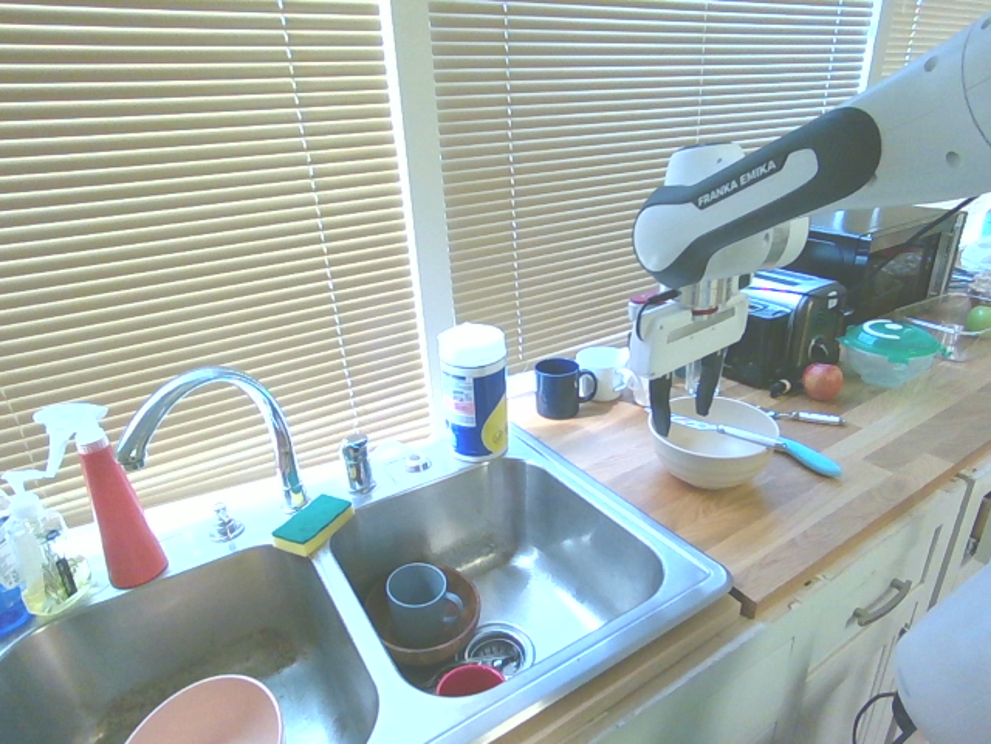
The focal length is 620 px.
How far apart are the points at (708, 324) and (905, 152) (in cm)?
36.2
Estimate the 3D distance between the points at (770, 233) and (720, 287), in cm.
12.4
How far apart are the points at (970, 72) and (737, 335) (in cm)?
45.6
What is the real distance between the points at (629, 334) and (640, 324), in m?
0.021
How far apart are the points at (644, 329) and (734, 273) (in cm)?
12.2
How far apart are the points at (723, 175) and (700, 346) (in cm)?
28.9
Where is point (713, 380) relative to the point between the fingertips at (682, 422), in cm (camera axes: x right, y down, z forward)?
4.0, -5.6, -0.4
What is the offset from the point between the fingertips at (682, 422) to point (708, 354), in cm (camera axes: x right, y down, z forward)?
3.0, -9.1, -1.6
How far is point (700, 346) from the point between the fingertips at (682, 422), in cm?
11.4
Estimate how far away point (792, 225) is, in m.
0.598
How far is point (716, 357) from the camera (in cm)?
80.6
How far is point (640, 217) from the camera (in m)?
0.607
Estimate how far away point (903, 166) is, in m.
0.417
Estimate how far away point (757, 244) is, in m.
0.592
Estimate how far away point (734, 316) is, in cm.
79.3
